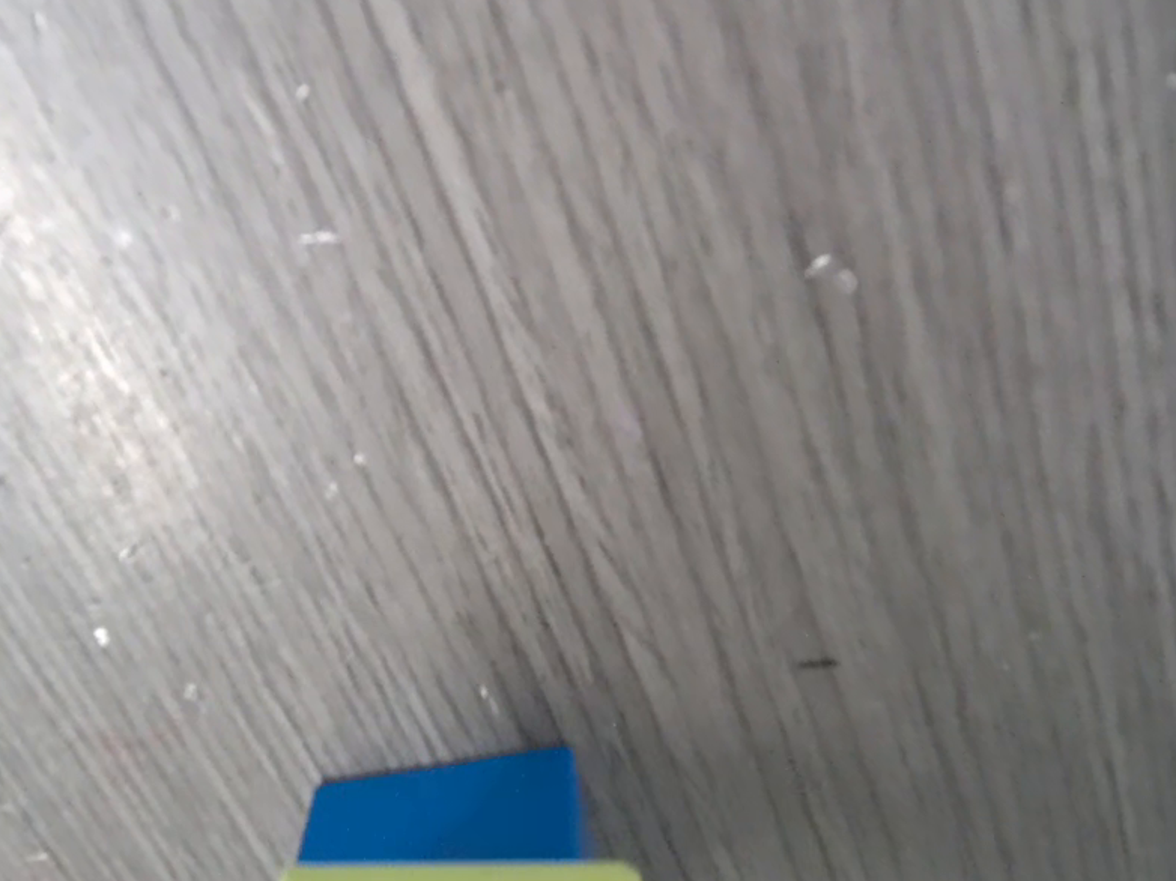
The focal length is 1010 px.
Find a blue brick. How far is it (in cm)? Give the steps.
Pixel: (495, 809)
Endpoints: (310, 809), (581, 803)
Size in pixels = sqrt((581 - 310)^2 + (809 - 803)^2) = 271 px
True size: about 3.2 cm
Distance = focal length * true size / size in pixels = 1010 * 3.2 / 271 = 11.9 cm
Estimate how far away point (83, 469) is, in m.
0.108
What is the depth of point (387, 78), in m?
0.090
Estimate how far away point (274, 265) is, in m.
0.098
